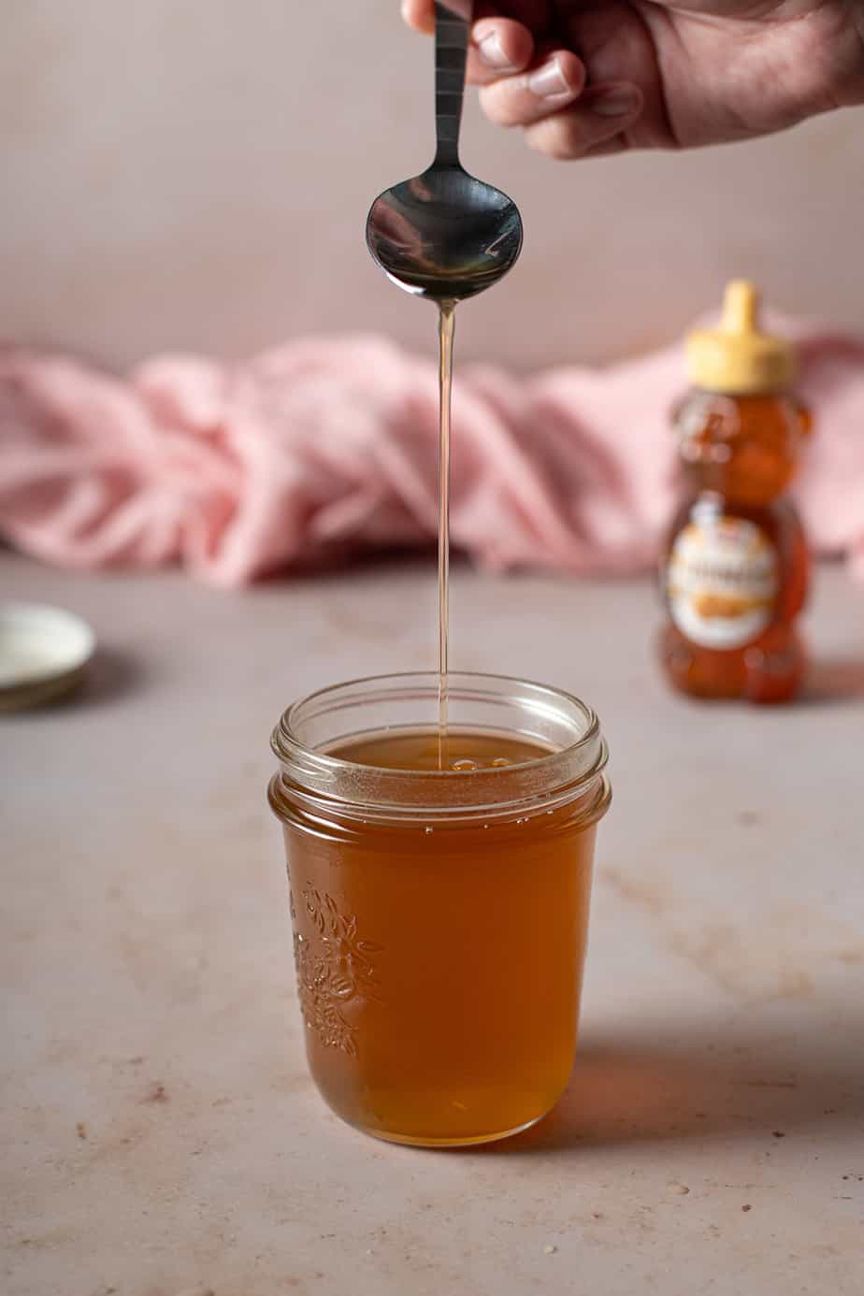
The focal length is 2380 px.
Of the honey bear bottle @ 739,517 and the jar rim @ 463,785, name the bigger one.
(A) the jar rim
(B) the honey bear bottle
B
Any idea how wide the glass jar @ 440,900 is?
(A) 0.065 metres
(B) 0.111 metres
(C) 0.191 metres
A
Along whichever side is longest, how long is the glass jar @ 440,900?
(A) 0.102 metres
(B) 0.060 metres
A
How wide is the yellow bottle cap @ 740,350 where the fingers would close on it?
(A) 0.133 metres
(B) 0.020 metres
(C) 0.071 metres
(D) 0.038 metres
D
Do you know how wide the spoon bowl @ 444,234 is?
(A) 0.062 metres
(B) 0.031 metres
B
